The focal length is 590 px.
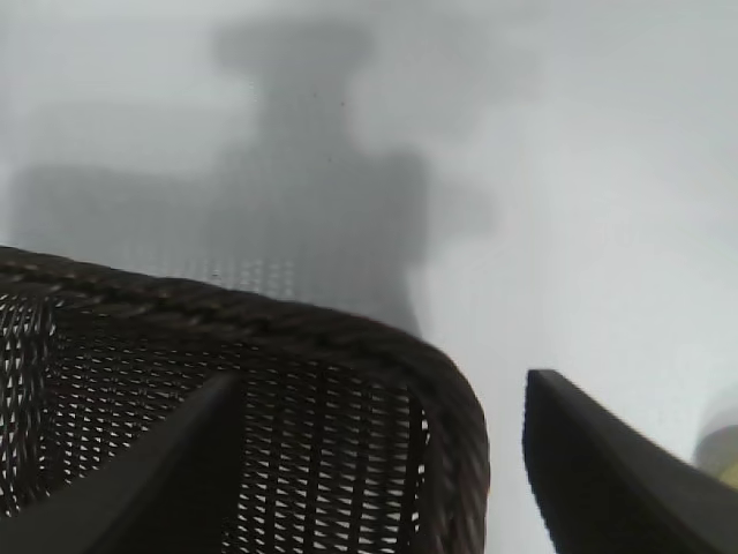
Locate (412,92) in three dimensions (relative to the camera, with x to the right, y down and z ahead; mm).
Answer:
(22, -96, 332)

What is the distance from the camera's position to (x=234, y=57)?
1.207ft

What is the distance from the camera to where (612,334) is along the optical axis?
0.292 m

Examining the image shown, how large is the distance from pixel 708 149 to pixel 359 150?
0.580ft

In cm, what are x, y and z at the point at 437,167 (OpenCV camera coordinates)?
(3.5, -5.3, 32.4)

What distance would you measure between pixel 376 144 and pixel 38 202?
238 millimetres

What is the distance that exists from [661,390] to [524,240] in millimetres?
96

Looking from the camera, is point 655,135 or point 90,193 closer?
point 655,135

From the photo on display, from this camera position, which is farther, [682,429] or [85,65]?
[85,65]

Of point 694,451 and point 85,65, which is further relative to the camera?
point 85,65

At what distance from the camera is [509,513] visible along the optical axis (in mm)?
303

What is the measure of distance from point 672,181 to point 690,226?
0.92 inches

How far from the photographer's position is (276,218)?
351mm

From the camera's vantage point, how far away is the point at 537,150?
0.309 meters

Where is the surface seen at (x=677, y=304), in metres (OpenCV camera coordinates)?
(0.145, 0.019, 0.285)

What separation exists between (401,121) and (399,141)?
0.037 feet

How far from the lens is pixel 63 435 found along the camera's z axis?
1.119ft

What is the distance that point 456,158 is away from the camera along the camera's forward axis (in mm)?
321

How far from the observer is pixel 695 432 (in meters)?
0.280

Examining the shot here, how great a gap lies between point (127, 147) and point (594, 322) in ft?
0.994

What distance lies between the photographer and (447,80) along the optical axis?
326mm
